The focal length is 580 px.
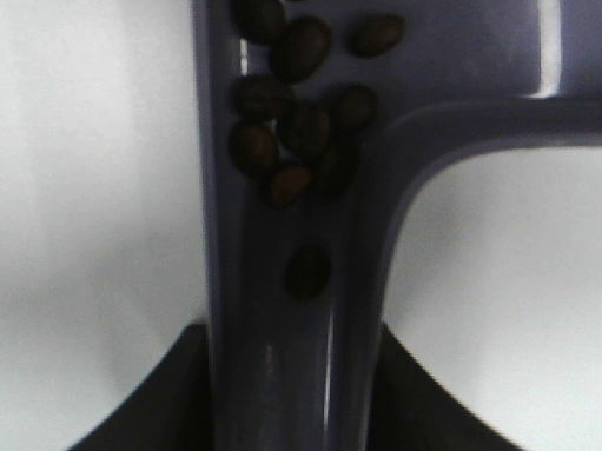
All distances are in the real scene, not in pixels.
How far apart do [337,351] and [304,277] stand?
0.021 meters

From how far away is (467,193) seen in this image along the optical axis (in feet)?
0.410

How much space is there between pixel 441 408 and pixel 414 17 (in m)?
0.076

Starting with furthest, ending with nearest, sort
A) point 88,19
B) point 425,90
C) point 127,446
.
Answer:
1. point 425,90
2. point 88,19
3. point 127,446

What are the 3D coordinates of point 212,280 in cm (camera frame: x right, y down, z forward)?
(-2.0, 1.2, 12.8)

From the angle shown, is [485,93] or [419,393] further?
[485,93]

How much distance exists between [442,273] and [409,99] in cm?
3.9

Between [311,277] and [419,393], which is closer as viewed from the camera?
[419,393]

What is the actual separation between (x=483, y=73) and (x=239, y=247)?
0.064 meters

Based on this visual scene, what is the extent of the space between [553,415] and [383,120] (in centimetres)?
8.7

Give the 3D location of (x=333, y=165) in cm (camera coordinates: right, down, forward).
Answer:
(0.7, -1.3, 12.1)

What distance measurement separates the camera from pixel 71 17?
10.1cm

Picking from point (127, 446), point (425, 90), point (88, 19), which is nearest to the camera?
point (127, 446)

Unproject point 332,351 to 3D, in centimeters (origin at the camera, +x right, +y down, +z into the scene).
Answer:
(0.7, 3.0, 13.7)

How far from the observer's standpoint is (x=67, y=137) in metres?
0.109

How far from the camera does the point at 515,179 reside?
124 mm

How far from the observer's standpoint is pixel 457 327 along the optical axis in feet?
0.450

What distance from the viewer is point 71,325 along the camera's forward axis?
0.409ft

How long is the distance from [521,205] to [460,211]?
0.51 inches

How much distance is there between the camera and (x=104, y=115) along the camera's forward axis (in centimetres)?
10.8

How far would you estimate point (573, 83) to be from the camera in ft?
0.424

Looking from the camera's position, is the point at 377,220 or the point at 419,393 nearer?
the point at 419,393

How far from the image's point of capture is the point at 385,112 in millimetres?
125
